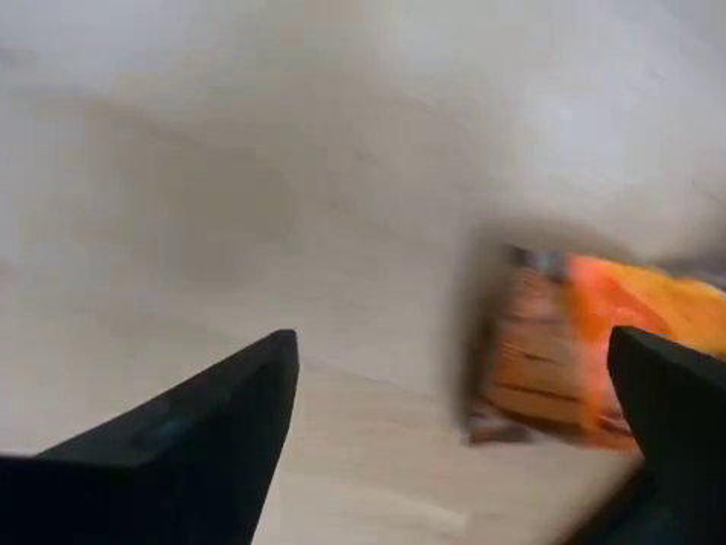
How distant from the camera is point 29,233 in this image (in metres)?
0.125

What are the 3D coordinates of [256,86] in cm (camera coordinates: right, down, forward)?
(-2.4, -4.2, 11.2)

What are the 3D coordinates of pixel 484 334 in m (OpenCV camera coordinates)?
(0.038, 0.019, 0.151)

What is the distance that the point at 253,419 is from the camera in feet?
0.282

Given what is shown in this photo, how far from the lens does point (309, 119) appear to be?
0.381ft

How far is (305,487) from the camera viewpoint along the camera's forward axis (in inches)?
7.04

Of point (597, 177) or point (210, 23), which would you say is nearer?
point (210, 23)

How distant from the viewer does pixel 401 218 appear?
5.12 inches

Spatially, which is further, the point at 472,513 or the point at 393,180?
the point at 472,513

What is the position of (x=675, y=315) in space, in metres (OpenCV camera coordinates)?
(0.091, 0.013, 0.137)

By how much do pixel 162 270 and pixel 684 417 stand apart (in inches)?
4.78

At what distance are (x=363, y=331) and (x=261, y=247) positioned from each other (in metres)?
0.039

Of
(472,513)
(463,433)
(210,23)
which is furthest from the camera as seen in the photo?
(472,513)

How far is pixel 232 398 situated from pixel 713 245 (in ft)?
0.468

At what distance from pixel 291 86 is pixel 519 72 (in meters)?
0.053

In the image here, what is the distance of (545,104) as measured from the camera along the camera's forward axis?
0.117 metres

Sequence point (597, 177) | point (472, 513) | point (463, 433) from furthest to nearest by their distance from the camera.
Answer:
1. point (472, 513)
2. point (463, 433)
3. point (597, 177)

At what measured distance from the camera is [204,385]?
3.14 inches

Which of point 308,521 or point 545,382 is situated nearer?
point 545,382

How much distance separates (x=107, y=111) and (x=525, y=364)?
0.124m

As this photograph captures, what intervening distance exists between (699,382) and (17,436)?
18.0 centimetres

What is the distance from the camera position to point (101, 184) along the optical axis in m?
0.121

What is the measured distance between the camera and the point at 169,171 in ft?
0.394
